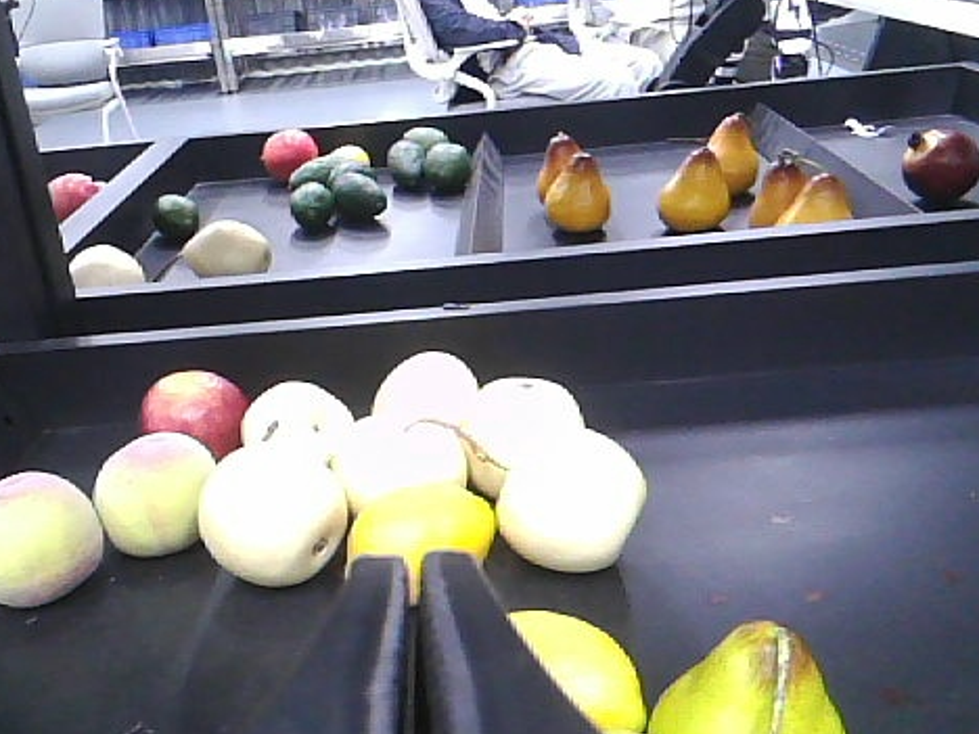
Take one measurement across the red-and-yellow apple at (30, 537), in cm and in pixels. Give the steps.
Physical size ≈ 7.8 cm
Endpoints: (6, 477), (55, 599)
Size in pixels = √((55 - 6)² + (599 - 477)²) = 131 px
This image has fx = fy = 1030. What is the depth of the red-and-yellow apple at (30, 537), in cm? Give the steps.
Distance from the camera = focal length × physical size / size in pixels = 1030 × 7.8 / 131 = 61.3 cm
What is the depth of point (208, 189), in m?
1.526
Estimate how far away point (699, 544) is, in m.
0.604
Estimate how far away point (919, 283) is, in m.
0.771
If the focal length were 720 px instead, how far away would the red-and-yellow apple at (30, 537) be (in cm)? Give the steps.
Distance from the camera = focal length × physical size / size in pixels = 720 × 7.8 / 131 = 42.9 cm
